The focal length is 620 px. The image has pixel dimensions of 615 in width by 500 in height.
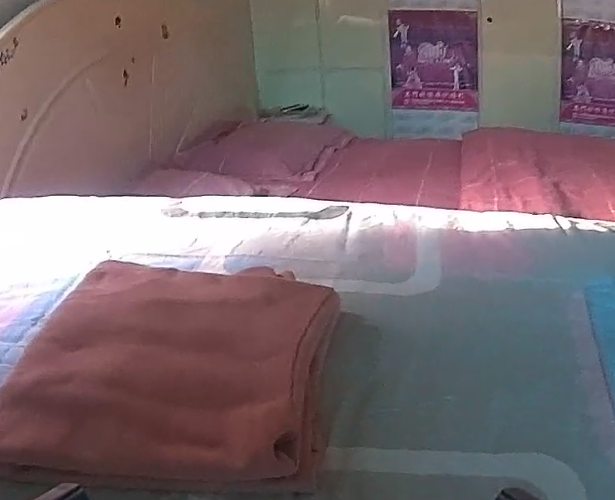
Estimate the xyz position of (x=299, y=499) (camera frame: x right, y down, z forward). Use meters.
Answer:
(-0.005, 0.151, 0.353)

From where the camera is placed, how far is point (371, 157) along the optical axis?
6.333 feet

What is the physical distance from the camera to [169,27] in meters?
1.820

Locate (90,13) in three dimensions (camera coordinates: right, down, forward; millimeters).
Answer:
(-538, -615, 1419)

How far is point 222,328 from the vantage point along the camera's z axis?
1.613ft

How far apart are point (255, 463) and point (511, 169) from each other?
4.578ft

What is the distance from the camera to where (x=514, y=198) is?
1383 mm

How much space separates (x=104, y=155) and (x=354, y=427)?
132.2cm

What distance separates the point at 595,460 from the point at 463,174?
54.00 inches

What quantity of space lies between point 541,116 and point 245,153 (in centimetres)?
136.1

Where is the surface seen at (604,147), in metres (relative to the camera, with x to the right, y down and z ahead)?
(0.943, -0.359, 1.806)

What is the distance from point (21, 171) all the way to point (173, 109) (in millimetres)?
731

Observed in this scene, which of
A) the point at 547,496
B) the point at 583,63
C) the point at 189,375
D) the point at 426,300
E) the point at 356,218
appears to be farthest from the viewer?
the point at 583,63

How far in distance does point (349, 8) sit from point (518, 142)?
1.082m

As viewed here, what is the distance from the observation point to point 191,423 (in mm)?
388

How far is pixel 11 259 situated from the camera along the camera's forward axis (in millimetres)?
711

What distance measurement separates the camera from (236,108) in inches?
96.70

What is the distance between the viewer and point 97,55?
1.470 m

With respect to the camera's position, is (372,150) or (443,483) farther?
(372,150)

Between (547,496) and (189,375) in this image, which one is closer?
(547,496)

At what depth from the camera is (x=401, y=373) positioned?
1.515ft

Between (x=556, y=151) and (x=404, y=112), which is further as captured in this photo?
(x=404, y=112)

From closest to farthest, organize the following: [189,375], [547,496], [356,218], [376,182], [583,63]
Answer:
[547,496], [189,375], [356,218], [376,182], [583,63]
